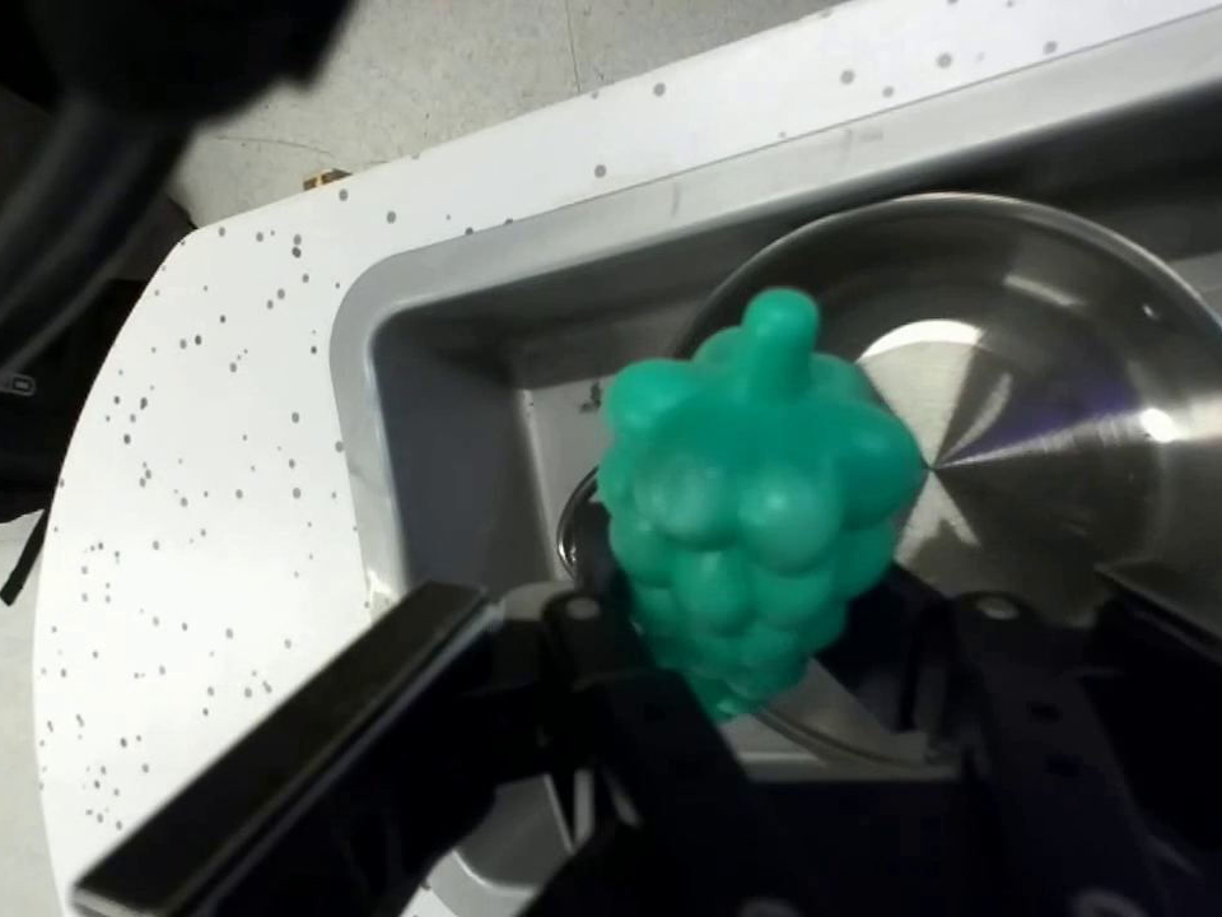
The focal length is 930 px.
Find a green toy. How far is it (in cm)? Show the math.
Location: (760, 469)
Edges: (665, 361), (839, 633)
Size in pixels = √((839 - 665)² + (633 - 361)²) = 323 px
True size ≈ 4.7 cm
Depth = focal length · true size / size in pixels = 930 · 4.7 / 323 = 13.5 cm
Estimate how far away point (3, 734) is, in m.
1.153
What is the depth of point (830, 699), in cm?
22.2
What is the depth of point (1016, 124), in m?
0.182
